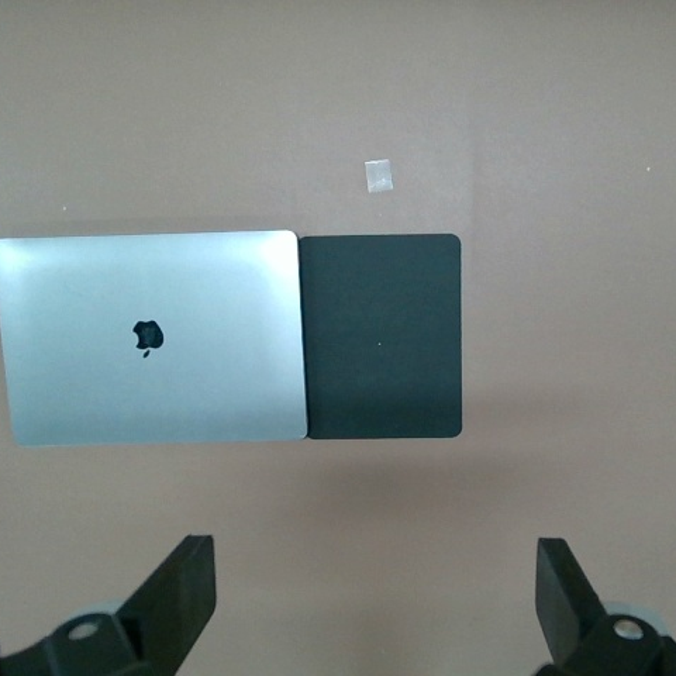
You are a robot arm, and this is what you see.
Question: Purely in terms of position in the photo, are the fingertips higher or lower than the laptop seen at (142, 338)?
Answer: Lower.

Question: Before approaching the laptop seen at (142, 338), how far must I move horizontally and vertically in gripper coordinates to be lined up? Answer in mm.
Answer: Left: 250 mm / up: 36 mm.

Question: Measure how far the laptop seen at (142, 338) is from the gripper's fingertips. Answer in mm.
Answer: 444 mm.

